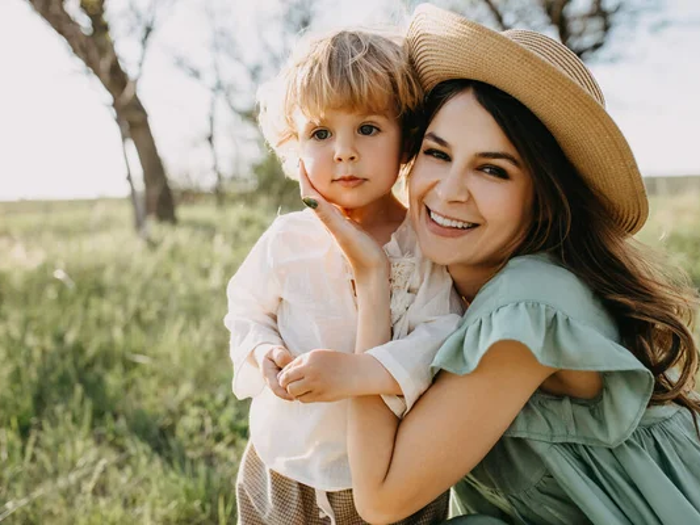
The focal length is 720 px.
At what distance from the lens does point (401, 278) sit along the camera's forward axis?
6.55ft

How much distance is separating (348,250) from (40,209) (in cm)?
1604

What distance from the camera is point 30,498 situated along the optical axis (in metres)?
2.66

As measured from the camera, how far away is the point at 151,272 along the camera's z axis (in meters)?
5.99

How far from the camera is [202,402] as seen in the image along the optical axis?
3.73 m

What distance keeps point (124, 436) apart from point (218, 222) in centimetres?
653

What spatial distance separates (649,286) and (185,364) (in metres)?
2.72

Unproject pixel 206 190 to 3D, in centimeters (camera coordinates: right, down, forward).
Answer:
(-337, -168, 1685)

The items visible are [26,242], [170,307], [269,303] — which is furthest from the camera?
[26,242]

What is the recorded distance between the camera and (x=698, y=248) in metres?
7.87

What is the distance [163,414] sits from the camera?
3.56 m

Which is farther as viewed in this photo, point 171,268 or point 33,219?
point 33,219

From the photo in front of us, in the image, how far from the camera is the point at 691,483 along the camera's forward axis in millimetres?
1826

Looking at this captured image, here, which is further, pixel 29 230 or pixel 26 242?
pixel 29 230

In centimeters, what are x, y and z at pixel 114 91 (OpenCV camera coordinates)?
(-245, -178, 747)

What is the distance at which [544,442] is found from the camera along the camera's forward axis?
1.81 metres

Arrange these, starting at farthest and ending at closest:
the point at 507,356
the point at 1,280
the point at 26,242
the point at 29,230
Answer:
the point at 29,230, the point at 26,242, the point at 1,280, the point at 507,356

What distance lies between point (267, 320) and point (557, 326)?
852 millimetres

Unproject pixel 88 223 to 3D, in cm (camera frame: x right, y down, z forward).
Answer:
(-421, -62, 1157)

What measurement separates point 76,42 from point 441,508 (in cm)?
591

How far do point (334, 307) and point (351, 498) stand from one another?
1.73 feet

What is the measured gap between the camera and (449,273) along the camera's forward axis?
6.71 feet

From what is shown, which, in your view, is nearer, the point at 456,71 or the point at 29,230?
the point at 456,71
